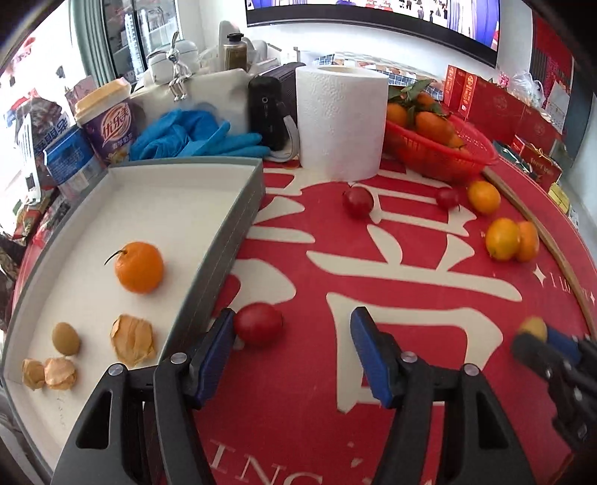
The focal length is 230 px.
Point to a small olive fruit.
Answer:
(65, 338)

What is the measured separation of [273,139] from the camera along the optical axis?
0.221m

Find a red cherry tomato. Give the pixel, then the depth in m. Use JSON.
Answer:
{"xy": [258, 323], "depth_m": 0.107}

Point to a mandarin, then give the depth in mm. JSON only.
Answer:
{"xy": [139, 267], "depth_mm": 118}

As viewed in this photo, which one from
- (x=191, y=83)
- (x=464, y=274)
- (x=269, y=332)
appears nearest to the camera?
(x=269, y=332)

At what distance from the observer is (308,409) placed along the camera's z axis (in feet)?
0.316

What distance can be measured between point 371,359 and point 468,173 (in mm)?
216

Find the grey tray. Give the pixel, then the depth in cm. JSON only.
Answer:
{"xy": [239, 231], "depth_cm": 14.8}

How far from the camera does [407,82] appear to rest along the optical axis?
3.213ft

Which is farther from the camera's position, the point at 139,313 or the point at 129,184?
the point at 129,184

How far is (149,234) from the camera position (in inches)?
6.61

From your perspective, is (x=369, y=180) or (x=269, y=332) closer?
(x=269, y=332)

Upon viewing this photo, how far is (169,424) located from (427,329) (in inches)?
5.34

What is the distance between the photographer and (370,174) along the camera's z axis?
199 mm

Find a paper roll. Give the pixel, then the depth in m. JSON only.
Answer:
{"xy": [341, 119], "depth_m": 0.153}

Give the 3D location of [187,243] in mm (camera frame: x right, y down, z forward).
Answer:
(-79, -8, 160)

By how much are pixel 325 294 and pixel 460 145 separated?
0.235m

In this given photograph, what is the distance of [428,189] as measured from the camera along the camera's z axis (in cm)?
19.3

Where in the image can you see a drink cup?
(108, 123)

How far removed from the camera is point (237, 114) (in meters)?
0.202

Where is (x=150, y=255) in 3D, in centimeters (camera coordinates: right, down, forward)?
(-9.0, 0.1, 12.6)

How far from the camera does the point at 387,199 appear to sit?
18.4 cm

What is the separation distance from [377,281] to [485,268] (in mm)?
101
